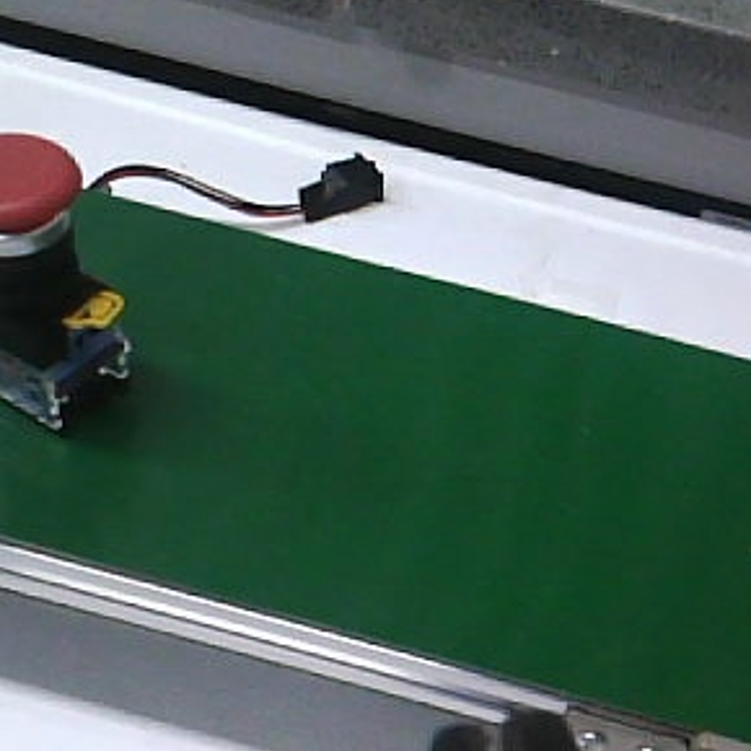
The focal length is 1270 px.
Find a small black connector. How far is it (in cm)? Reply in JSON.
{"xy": [350, 185], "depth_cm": 56.2}
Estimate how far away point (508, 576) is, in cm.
35.4
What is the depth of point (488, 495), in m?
0.37
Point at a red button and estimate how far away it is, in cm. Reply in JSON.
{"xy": [6, 185], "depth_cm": 31.9}
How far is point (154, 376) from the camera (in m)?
0.39
